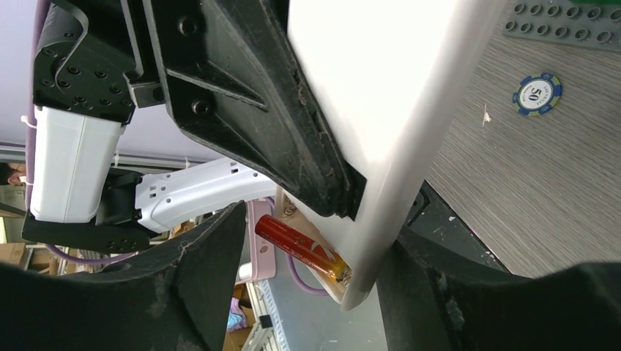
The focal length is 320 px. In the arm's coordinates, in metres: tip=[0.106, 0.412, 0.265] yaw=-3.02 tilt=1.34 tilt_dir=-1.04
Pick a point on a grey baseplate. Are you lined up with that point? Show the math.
Grey baseplate: pixel (553, 21)
Going straight down, the gripper lands at: (305, 212)
Error right in the picture ≈ 0.033 m
Error up in the picture ≈ 0.180 m
Picture right, in the arm's axes = (cos(yaw), sin(yaw)) = (cos(-3.02), sin(-3.02)) = (-0.993, -0.121)
Picture up, in the arm's axes = (-sin(yaw), cos(yaw)) = (0.121, -0.993)
Move = error right × picture right + error up × picture up = 0.033 × (-0.993, -0.121) + 0.180 × (0.121, -0.993) = (-0.011, -0.183) m
Goal = tip + move = (0.106, 0.412) + (-0.011, -0.183) = (0.095, 0.229) m
Length of the move = √((-0.011)² + (-0.183)²) = 0.183 m
Lined up (within 0.02 m)? 0.183 ≥ 0.02, so no
